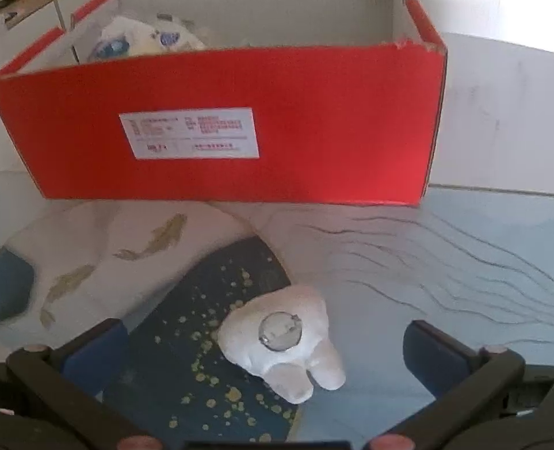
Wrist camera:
- Need depth of the white figurine @ (283, 349) from the camera. [metres] Just the number.
= 0.180
- What is the depth value of the red box @ (231, 124)? [metres] Just the number.
= 0.231
- From the camera, how far is point (310, 286)? [metres] Just the number.
= 0.210
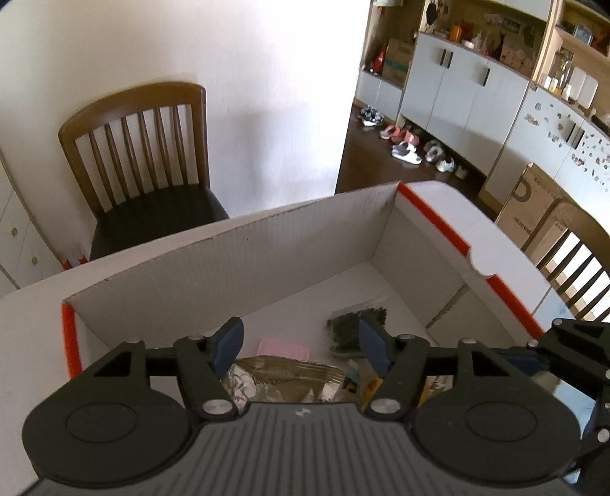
- Need depth of the white cardboard box @ (236, 245) from the camera. [metres] Just the number.
= 0.188
- What is the depth value of the dark packet @ (352, 326)? [metres] Just the number.
= 0.232
- From the camera, how far is point (106, 229)? [metres] Just the number.
= 0.731
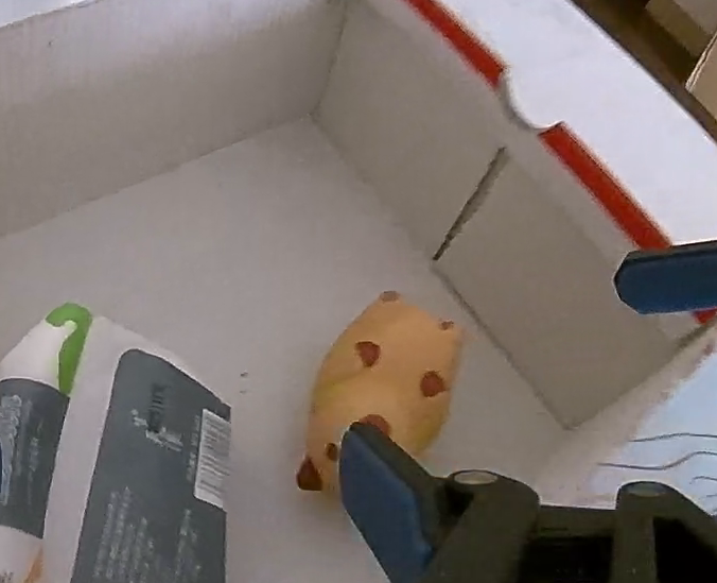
- Need depth of point (293, 250) from the camera. [metres] Just the number.
= 0.353
- What is the depth value of the yellow spotted animal toy @ (388, 380)? [metres] Just the number.
= 0.277
- From the camera, how far is point (242, 496)? [metres] Just the number.
= 0.287
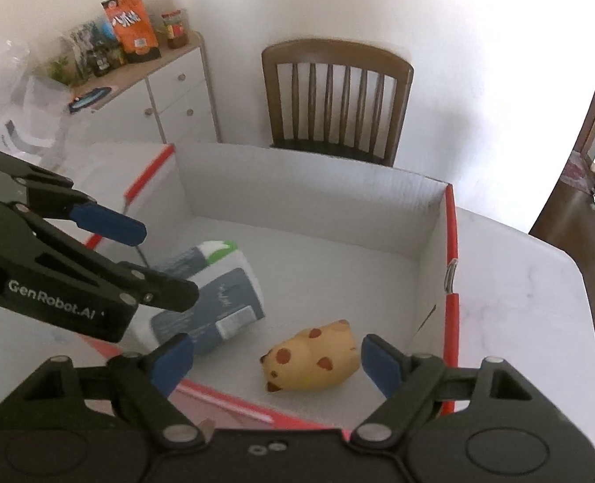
- Need depth of point (528, 261) from the camera. [metres] Just the number.
= 0.340
- What is the depth value of the pack @ (219, 301)? [metres] Just the number.
= 0.260
- From the camera, how far is the box @ (308, 195)? [metres] Just the number.
= 0.322
